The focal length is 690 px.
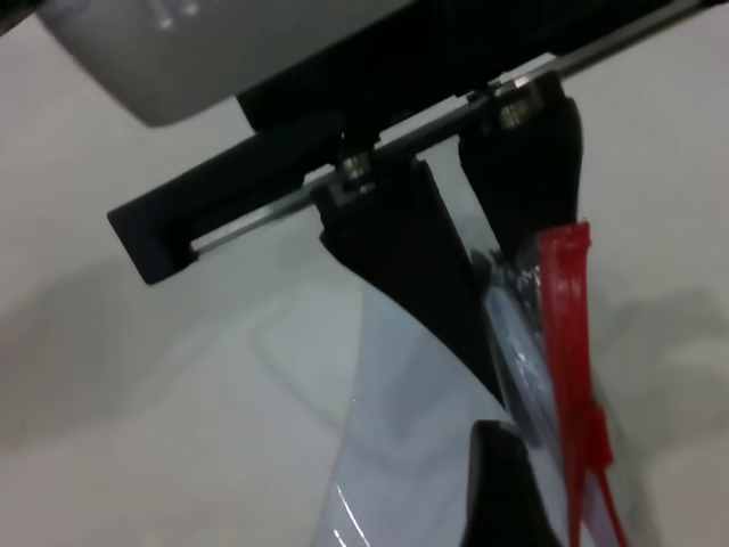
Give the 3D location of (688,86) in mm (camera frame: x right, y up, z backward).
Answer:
(182, 107, -386)

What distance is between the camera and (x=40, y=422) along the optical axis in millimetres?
432

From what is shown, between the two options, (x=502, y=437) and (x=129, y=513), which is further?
(x=129, y=513)

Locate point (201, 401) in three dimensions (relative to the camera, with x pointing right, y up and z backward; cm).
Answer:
(-9.0, -7.0, -39.7)

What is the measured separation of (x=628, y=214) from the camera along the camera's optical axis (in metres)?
0.360

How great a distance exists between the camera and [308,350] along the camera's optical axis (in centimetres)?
38.7

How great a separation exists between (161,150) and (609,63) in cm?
31.1

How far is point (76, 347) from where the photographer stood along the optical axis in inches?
17.75

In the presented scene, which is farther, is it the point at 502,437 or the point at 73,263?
the point at 73,263

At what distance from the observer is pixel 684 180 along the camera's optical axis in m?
0.358

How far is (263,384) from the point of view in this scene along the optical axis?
0.387m

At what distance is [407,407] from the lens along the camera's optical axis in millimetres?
350

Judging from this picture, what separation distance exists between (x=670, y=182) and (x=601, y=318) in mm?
84

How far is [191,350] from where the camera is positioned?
0.416 metres

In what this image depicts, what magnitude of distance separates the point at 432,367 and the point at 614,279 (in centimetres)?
10.0

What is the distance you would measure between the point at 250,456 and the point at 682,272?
236 mm
